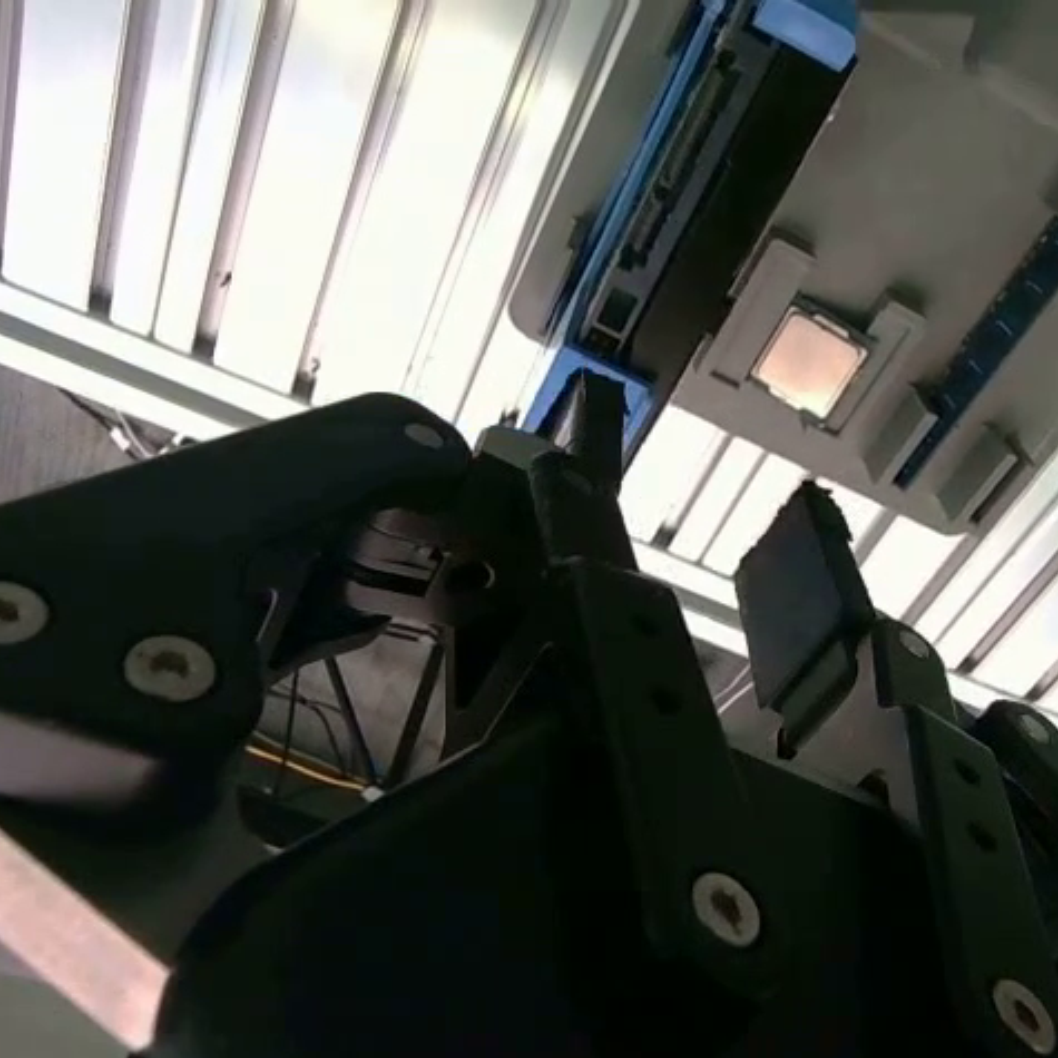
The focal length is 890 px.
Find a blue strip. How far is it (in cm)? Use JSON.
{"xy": [827, 45], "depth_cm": 14.0}
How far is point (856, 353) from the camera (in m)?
0.317
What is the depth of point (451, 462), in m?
0.105
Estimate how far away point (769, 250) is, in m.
0.300
